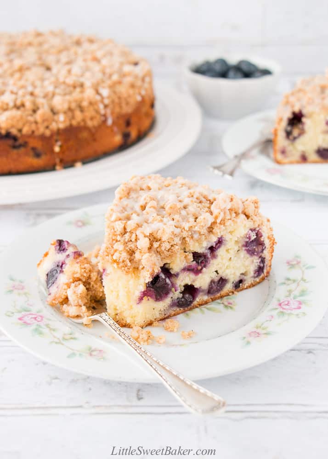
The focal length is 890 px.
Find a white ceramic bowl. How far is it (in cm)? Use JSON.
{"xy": [233, 90], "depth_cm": 92.5}
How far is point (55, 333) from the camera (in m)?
0.54
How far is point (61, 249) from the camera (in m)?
0.60
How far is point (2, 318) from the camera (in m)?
0.55
